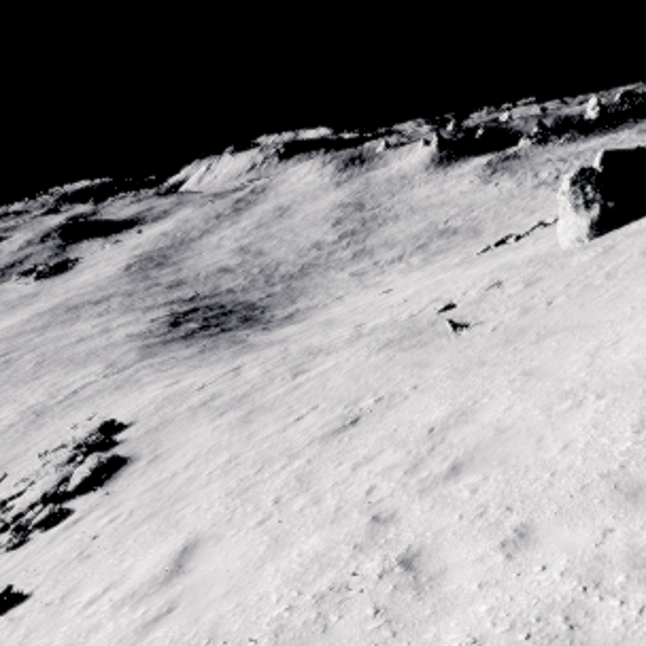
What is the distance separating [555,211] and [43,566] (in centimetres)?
5500

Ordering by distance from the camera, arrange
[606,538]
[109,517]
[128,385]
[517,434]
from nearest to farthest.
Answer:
[606,538], [517,434], [109,517], [128,385]

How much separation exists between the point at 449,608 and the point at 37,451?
22.9m

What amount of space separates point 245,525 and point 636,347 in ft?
21.1

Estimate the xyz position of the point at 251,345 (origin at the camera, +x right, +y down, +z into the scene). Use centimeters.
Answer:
(-363, 127, 3360)

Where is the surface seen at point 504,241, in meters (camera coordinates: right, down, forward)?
(10.42, -4.42, 43.28)

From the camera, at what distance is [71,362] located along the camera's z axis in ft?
137

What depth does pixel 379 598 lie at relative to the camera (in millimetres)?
6410

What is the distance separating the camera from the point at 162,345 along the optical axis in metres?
40.3

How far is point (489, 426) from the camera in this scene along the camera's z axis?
1013 centimetres

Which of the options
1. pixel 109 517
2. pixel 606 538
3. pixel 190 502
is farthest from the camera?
pixel 109 517

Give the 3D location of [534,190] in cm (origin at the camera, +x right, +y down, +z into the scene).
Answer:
(2158, -1314, 7819)

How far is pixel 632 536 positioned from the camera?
605 centimetres

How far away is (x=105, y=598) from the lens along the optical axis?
9147 mm

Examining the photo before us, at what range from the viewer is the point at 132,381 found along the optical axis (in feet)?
102

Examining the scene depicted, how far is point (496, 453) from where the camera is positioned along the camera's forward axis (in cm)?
900

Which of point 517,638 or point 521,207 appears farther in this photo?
point 521,207

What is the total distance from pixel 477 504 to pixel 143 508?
7280 millimetres

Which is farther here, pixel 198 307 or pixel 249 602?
pixel 198 307

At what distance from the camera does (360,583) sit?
6.83 meters

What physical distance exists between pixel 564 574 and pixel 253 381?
16427 mm

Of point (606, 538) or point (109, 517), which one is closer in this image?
point (606, 538)

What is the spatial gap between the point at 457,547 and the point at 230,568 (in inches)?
120
